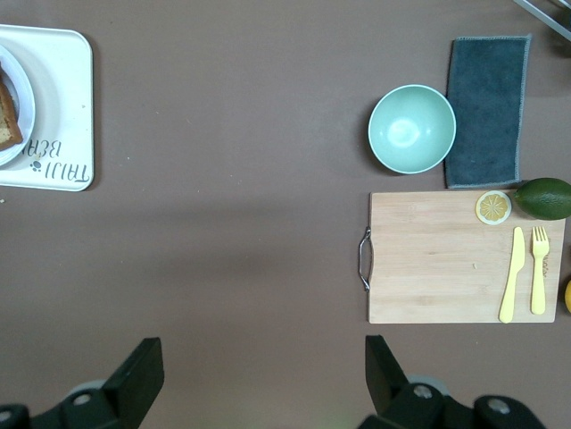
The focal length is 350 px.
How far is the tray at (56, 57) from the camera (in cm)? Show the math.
Real size ≈ 26.8 cm
Edges: (46, 29), (46, 189)
Size in the image = 189 - 29 = 160 px
Distance = focal length × real size / size in the image = 350 × 26.8 / 160 = 58.6 cm
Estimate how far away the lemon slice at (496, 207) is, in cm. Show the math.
Real size ≈ 5.8 cm
Edges: (475, 207), (510, 207)
Size in the image = 510 - 475 = 35 px
Distance = focal length × real size / size in the image = 350 × 5.8 / 35 = 58.0 cm
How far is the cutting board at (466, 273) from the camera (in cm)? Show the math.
Real size ≈ 23.6 cm
Edges: (466, 190), (466, 322)
Size in the image = 322 - 190 = 132 px
Distance = focal length × real size / size in the image = 350 × 23.6 / 132 = 62.6 cm
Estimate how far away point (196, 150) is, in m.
0.595
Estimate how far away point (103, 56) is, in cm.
57.7
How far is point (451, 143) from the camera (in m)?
0.528
